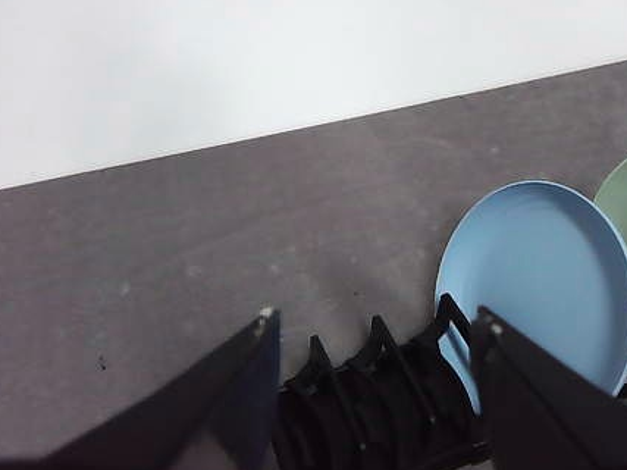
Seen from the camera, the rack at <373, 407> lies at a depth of 54.9 cm.
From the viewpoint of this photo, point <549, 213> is 52.2 cm away.
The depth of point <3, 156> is 77.3 cm.
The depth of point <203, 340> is 63.9 cm.
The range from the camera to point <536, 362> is 10.3 cm.
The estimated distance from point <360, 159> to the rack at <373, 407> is 36.6 cm.
